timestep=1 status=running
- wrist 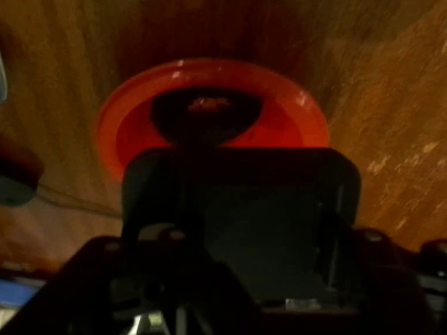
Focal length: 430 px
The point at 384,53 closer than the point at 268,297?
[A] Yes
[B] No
[B]
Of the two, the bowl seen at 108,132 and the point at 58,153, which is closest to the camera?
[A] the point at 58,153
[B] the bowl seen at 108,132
[B]
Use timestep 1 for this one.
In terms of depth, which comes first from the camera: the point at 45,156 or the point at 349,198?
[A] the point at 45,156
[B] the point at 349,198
[B]
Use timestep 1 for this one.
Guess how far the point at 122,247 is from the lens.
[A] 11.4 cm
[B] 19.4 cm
[A]
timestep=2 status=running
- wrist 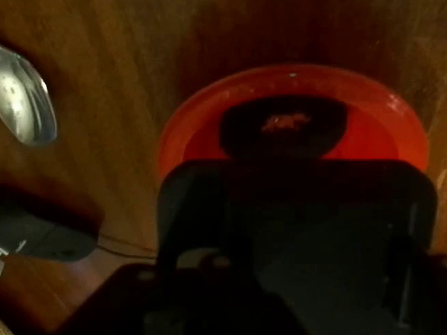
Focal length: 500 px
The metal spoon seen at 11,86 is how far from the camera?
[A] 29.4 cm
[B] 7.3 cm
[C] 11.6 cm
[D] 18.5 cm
[A]
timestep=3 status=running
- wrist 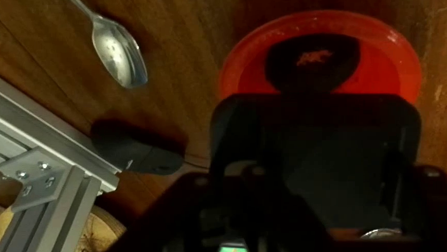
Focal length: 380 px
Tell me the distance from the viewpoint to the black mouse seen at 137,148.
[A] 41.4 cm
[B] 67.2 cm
[A]
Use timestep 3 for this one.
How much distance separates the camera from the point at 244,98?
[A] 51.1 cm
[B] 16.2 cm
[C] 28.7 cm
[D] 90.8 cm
[B]
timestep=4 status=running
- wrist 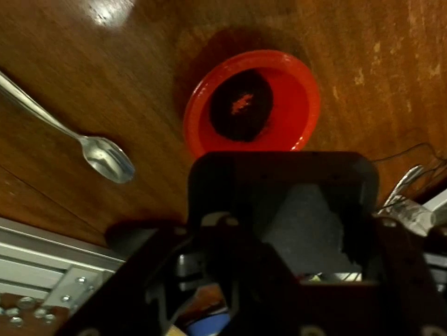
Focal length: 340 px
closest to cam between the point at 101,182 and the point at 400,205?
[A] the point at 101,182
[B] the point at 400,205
[A]
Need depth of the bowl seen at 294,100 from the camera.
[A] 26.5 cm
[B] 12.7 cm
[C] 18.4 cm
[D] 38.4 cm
[D]
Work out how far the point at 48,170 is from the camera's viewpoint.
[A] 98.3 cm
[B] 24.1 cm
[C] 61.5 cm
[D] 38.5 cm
[D]
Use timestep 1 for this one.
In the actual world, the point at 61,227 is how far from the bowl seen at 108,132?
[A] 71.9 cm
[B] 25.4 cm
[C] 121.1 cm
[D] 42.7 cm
[B]
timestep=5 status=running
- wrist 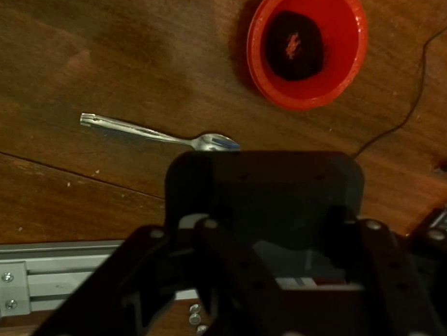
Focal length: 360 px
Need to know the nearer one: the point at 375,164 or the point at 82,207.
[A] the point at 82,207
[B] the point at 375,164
[A]
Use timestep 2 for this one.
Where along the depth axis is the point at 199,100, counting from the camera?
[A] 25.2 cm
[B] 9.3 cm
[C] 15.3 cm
[A]
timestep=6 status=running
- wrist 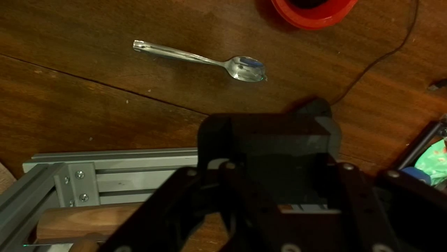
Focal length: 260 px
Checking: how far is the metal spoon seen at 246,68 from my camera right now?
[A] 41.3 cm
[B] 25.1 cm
[A]
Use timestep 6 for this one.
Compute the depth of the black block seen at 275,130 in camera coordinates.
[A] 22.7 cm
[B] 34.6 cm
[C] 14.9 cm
[C]
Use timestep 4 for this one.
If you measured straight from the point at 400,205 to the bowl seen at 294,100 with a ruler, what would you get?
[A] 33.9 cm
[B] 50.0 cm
[A]
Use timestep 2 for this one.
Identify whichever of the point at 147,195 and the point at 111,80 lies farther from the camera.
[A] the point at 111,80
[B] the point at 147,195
[B]
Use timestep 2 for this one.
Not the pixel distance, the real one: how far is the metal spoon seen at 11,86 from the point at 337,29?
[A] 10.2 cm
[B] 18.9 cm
[B]
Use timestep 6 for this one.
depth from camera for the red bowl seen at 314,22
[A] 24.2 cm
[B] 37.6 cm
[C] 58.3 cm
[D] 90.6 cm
[B]
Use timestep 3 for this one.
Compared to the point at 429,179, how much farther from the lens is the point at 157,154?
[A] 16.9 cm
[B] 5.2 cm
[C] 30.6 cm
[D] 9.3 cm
[C]
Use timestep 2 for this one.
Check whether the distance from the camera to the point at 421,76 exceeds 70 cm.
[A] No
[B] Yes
[A]
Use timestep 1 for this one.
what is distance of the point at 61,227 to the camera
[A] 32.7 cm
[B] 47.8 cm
[B]
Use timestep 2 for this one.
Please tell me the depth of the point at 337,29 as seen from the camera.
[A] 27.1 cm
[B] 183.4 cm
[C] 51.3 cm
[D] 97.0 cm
[A]
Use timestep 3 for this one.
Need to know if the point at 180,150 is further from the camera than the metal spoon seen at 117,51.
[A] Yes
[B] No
[A]
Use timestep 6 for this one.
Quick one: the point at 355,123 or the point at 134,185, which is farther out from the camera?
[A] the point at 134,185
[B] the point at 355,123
[B]
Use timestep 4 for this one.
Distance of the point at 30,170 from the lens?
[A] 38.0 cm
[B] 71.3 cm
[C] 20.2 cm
[A]
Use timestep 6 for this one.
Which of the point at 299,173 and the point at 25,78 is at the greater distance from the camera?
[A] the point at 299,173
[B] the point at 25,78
[B]
